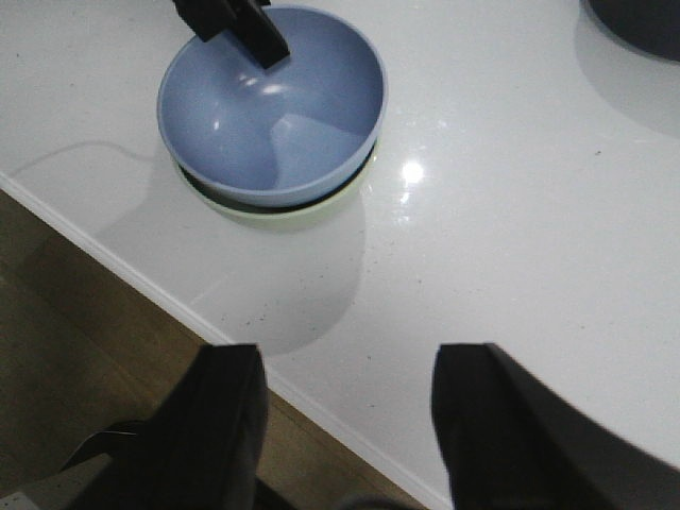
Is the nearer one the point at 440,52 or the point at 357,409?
the point at 357,409

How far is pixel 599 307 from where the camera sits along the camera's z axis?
340 millimetres

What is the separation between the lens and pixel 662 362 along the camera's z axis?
32.4 cm

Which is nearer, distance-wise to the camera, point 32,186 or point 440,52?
point 32,186

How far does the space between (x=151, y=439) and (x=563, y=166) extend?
37.2 centimetres

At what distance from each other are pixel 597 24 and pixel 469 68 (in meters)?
0.121

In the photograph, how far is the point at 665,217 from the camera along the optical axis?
0.366 m

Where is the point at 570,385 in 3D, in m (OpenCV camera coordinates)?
(0.142, 0.086, 0.320)

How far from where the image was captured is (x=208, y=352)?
10.2 cm

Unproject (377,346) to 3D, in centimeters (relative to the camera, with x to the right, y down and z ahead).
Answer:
(2.6, 6.6, 33.2)

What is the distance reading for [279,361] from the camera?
1.080ft

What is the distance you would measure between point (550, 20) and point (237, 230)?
31.9 centimetres

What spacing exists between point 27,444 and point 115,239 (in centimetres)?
86.6

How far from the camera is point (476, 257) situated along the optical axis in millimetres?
356

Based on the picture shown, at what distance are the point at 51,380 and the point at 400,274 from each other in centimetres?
97.0

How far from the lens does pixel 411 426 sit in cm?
31.2

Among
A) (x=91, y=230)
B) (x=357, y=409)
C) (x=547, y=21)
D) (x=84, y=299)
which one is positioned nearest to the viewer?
(x=357, y=409)

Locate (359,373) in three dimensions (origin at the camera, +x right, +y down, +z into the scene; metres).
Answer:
(0.014, 0.081, 0.325)

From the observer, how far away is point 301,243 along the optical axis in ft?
1.193

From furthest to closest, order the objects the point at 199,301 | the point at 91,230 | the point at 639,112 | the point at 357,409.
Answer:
the point at 639,112, the point at 91,230, the point at 199,301, the point at 357,409

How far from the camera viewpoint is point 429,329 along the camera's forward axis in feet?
1.103

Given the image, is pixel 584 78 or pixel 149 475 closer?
pixel 149 475

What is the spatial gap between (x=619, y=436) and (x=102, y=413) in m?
0.980
